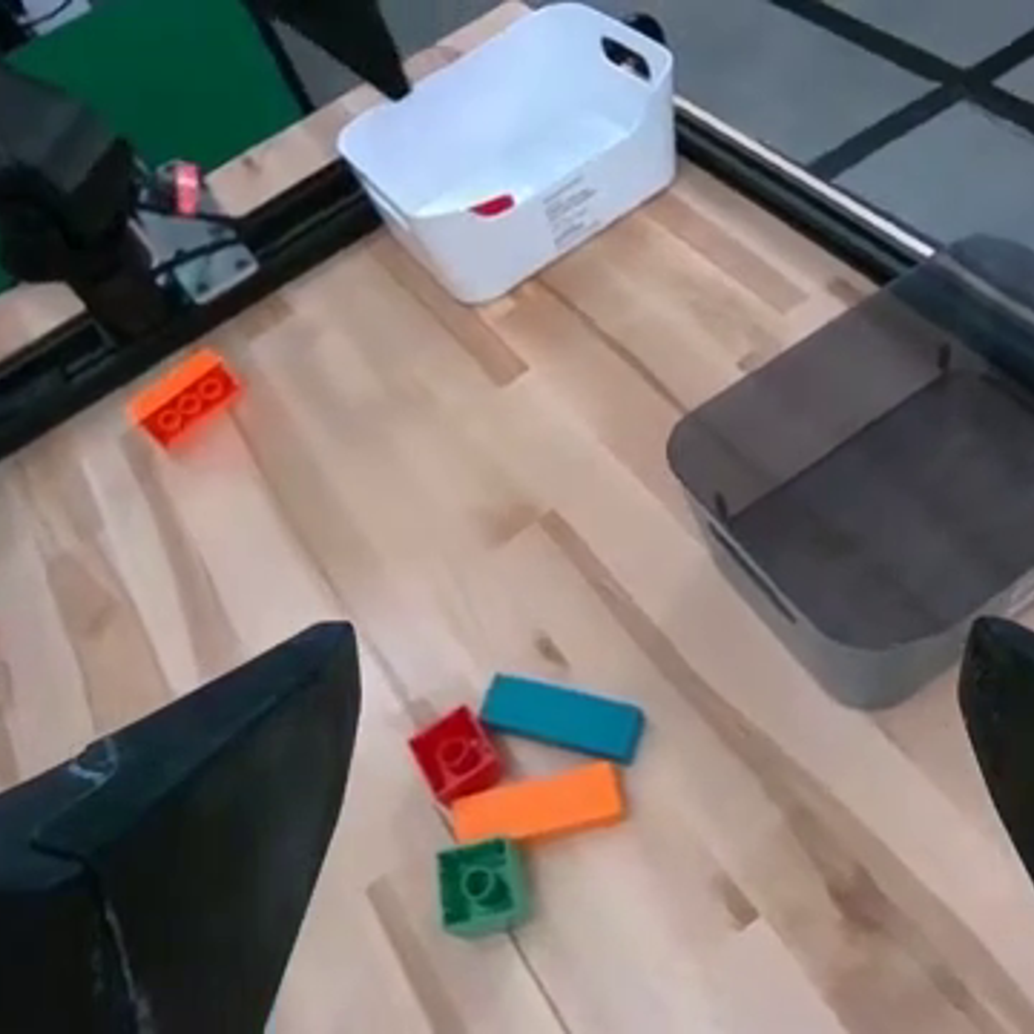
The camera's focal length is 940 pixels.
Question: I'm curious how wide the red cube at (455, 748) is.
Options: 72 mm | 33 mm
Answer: 33 mm

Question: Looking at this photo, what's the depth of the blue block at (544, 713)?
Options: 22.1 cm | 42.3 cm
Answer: 42.3 cm

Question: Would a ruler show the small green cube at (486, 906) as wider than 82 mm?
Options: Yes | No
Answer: No

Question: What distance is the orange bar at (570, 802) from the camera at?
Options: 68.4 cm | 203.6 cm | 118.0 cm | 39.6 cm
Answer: 39.6 cm

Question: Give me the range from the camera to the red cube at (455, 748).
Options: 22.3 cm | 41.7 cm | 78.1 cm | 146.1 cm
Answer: 41.7 cm

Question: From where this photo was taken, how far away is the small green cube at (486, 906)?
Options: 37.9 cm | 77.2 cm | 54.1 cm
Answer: 37.9 cm

